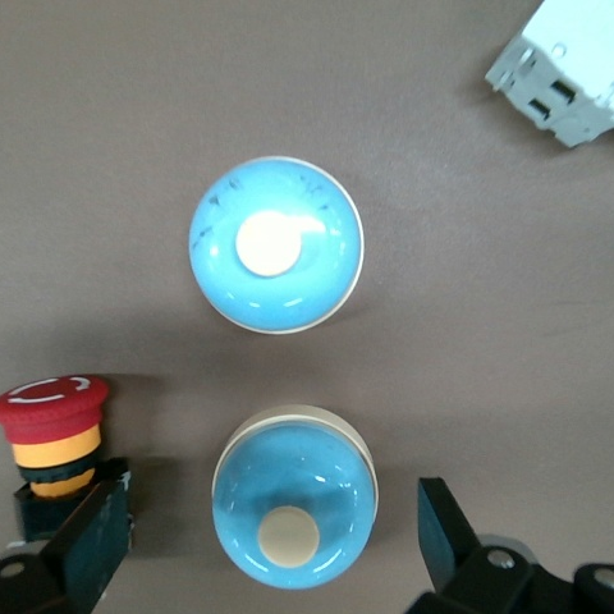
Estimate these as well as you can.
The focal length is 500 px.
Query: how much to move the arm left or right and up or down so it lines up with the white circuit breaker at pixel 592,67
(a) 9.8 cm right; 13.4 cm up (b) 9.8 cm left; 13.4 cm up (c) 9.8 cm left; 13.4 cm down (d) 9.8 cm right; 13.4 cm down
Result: (a) 9.8 cm right; 13.4 cm up
